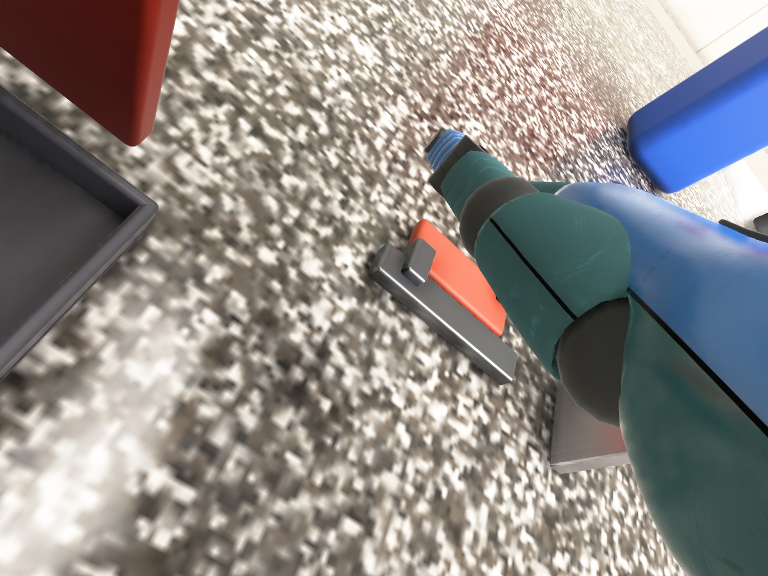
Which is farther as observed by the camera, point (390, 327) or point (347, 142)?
point (347, 142)

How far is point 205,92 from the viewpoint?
0.228 m

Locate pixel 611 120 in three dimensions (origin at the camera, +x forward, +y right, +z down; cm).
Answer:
(60.4, 27.1, -20.0)

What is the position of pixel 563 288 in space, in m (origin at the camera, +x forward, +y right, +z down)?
(0.087, 0.031, 0.000)

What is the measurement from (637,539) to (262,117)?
319 millimetres

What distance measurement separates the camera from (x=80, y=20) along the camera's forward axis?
0.109 meters

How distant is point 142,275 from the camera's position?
0.178 metres

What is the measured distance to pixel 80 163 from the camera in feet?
0.528

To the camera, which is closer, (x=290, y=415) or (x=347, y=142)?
(x=290, y=415)

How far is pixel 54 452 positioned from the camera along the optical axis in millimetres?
143

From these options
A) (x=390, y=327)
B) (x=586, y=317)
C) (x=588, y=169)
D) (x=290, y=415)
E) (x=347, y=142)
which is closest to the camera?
(x=586, y=317)

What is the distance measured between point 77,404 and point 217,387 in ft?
0.141

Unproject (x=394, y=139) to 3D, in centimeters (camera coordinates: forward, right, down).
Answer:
(30.7, 0.6, -9.0)

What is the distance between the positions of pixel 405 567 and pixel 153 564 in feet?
0.314

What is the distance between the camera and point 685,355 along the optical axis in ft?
0.208

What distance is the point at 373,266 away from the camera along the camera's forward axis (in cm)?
24.5

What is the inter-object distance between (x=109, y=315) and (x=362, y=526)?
0.119m

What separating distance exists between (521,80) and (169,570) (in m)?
0.467

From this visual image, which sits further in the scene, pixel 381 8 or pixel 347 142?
pixel 381 8

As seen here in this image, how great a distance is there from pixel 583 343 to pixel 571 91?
549 millimetres

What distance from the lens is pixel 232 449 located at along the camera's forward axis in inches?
6.85

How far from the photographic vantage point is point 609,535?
288 millimetres

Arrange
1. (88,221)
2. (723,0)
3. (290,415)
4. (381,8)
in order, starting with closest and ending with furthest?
(88,221) → (290,415) → (381,8) → (723,0)
